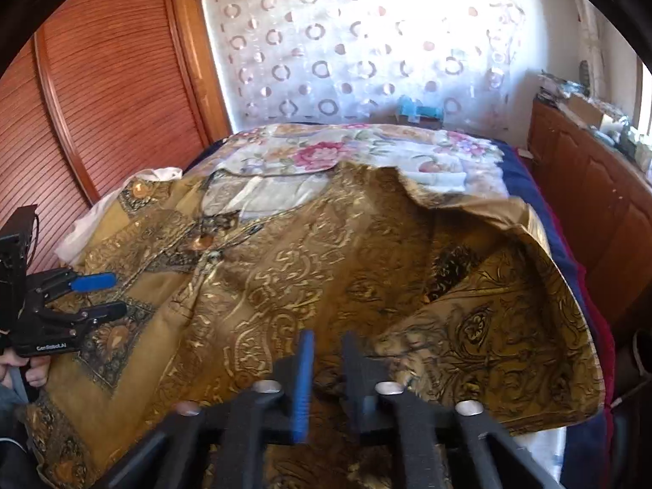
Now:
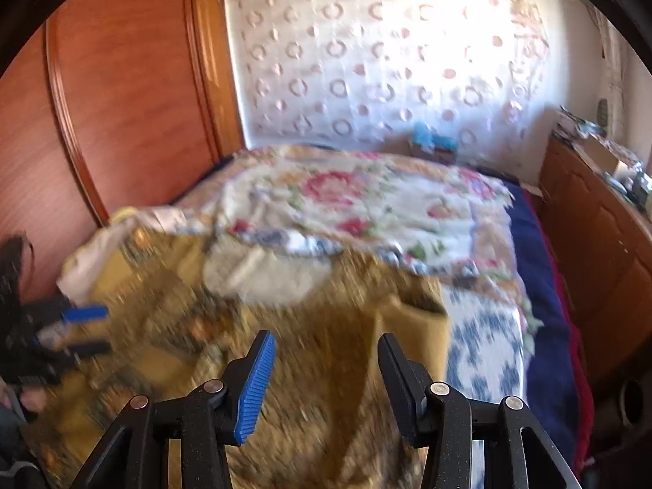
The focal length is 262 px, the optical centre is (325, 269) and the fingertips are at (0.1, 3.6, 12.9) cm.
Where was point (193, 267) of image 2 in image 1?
[192, 201]
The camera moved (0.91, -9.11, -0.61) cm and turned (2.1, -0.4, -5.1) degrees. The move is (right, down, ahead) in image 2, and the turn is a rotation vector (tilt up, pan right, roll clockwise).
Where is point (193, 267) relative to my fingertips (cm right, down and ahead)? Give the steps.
Match in image 1: (192, 201)
Lens distortion: too large to triangulate
Estimated depth ≈ 32.1 cm
Right of the camera ≈ -17.6 cm
Down from the camera ≈ -0.3 cm
Offset = (right, down, depth) - fingertips = (-17.6, -0.3, 32.1) - (0.1, 3.6, 12.9) = (-17.7, -3.9, 19.2) cm
Between the fingers? no
